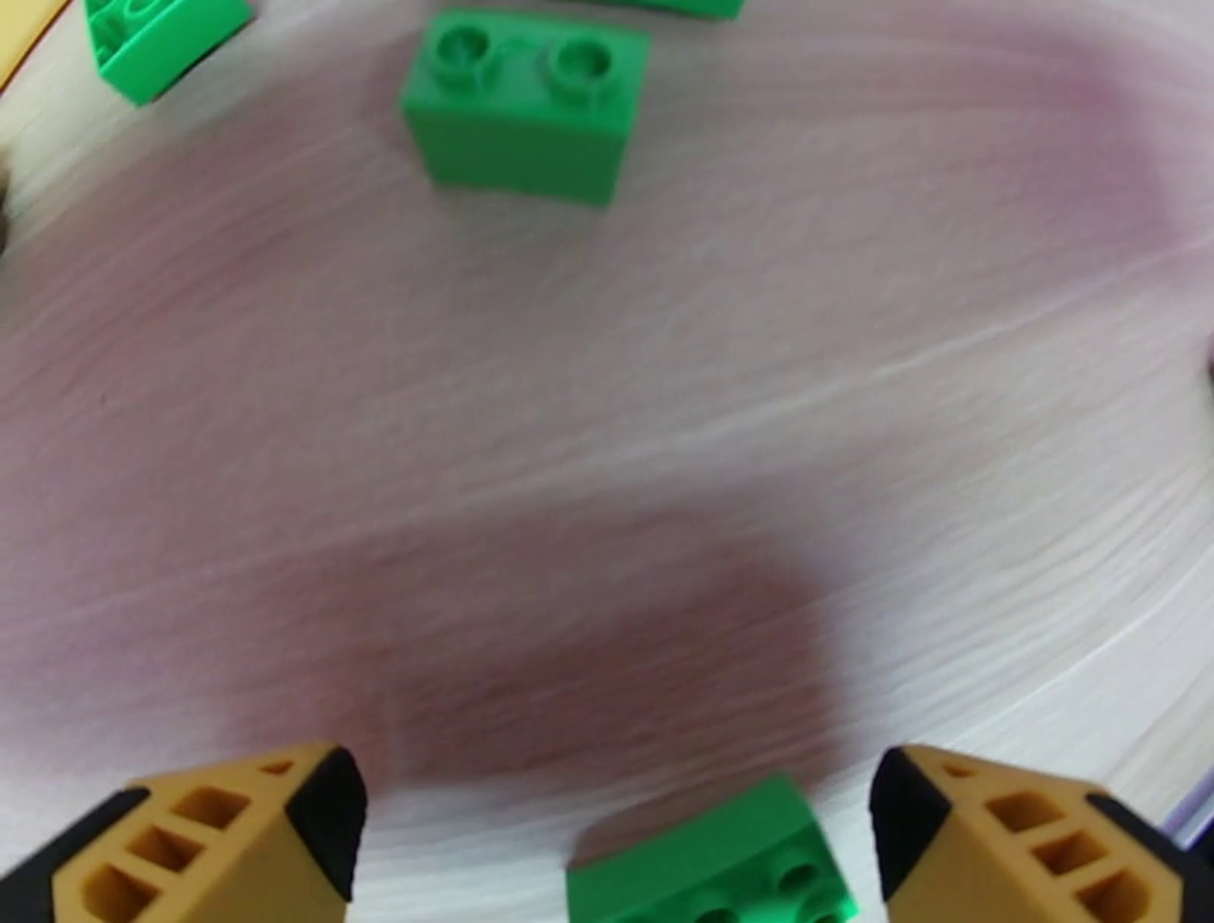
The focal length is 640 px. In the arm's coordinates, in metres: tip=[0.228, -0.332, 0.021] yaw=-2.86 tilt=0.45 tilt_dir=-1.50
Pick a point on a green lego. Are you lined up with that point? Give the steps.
Green lego: at (521, 103)
Where the gripper would land: (615, 744)
Gap right in the image ~ -0.016 m
Gap up in the image ~ 0.096 m
Image right, in the arm's axes = (cos(yaw), sin(yaw)) = (cos(-2.86), sin(-2.86)) = (-0.961, -0.278)
Image up, in the arm's axes = (-sin(yaw), cos(yaw)) = (0.278, -0.961)
Move = gap right * image right + gap up * image up = -0.016 * (-0.961, -0.278) + 0.096 * (0.278, -0.961) = (0.042, -0.088) m
Goal = tip + move = (0.228, -0.332) + (0.042, -0.088) = (0.270, -0.420) m
Length of the move = sqrt(0.042**2 + (-0.088)**2) = 0.098 m
Lined up (within 0.02 m)? 0.098 >= 0.02, so no
